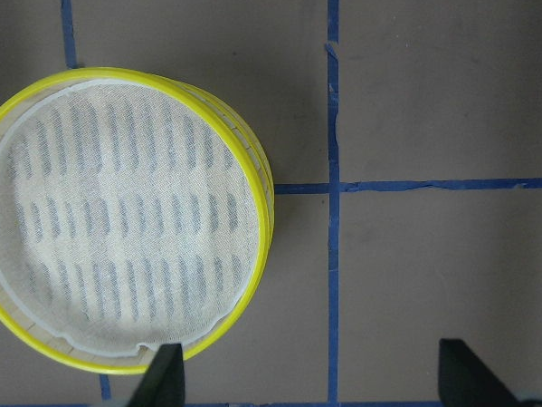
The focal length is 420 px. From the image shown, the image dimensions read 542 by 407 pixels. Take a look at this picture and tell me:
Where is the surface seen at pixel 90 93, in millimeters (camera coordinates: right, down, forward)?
(-130, -79, 304)

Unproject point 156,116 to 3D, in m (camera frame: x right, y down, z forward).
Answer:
(-0.083, -0.064, 0.309)

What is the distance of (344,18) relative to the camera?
0.375 m

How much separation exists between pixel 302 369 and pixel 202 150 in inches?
10.49

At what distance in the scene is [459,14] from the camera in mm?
371

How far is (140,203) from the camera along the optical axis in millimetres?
325

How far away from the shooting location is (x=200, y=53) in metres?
0.384

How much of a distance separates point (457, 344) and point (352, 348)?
0.321 metres

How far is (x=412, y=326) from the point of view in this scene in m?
0.433

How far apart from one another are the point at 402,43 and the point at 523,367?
0.354 meters

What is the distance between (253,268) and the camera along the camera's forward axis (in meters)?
0.297

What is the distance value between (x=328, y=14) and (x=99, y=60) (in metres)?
0.213

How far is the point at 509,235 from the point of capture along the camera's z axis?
0.410 metres

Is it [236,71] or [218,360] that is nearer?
[236,71]

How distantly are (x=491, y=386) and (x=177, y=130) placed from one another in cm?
25.8

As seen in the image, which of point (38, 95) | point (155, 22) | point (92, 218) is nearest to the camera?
point (38, 95)

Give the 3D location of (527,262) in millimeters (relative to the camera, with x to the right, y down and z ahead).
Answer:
(255, 59, 415)

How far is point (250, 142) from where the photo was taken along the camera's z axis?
1.095ft

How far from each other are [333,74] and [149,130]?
17.6 centimetres

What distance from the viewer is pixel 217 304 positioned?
13.08 inches

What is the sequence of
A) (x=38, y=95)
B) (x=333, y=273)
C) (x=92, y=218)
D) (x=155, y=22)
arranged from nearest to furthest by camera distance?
(x=38, y=95) < (x=92, y=218) < (x=155, y=22) < (x=333, y=273)

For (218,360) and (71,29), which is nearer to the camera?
(71,29)
